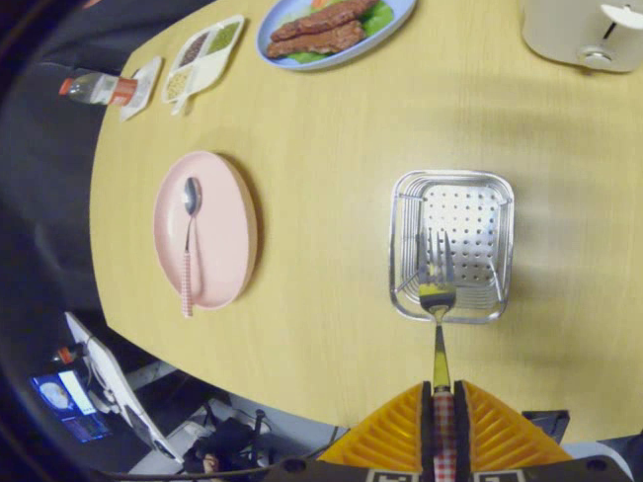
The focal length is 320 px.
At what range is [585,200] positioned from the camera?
0.206 metres

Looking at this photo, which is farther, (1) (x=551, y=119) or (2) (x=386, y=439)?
(1) (x=551, y=119)

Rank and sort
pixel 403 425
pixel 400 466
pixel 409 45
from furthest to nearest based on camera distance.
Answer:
1. pixel 409 45
2. pixel 403 425
3. pixel 400 466

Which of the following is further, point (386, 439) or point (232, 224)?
point (232, 224)

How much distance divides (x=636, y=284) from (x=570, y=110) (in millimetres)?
209

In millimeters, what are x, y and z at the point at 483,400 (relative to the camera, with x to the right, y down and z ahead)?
(58, 75, 101)

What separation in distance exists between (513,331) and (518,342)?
0.61 inches

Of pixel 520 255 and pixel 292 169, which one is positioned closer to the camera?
pixel 520 255

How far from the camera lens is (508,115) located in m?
0.232

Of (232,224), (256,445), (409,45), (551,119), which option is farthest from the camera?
(256,445)

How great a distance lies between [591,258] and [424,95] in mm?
242

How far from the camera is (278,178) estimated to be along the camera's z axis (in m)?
0.354

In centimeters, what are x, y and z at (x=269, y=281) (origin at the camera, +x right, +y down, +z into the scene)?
(-6.5, 5.2, 37.6)

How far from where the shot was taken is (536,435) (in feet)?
0.219

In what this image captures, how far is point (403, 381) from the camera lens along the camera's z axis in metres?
0.319

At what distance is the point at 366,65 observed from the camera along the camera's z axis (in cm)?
29.3

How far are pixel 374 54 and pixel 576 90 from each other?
0.213 metres

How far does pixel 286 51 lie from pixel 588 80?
32.6cm

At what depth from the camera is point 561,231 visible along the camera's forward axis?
220 mm

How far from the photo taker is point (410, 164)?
28.2 centimetres

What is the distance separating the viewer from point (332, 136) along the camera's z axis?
1.046 feet

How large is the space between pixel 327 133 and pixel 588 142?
0.260m

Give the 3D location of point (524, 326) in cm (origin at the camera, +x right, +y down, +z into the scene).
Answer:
(18.5, 9.5, 24.4)
